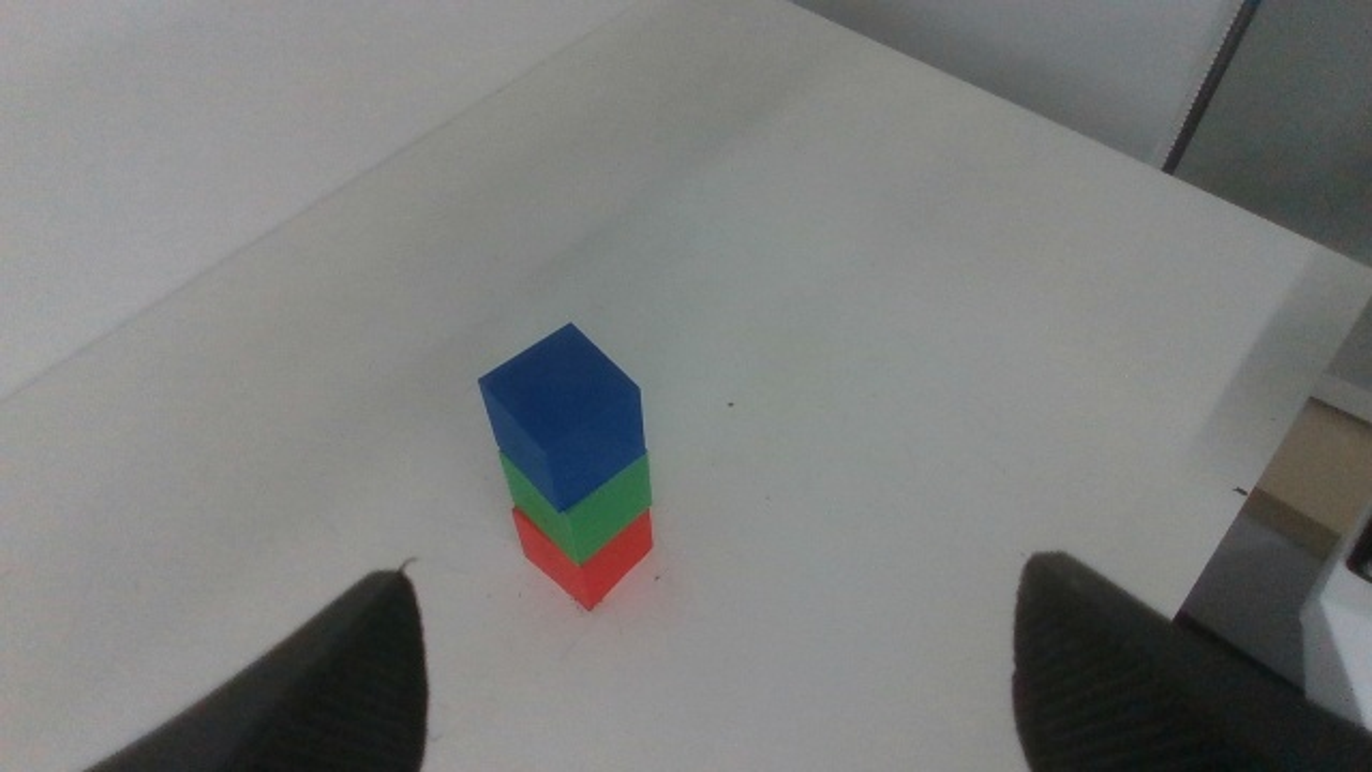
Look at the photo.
Q: Jaw opening for the blue cube located at [564, 404]? Answer in cm. Round it.
A: 6 cm
Q: Let me know the depth of the blue cube located at [564, 404]. Answer in cm. Round it.
A: 42 cm
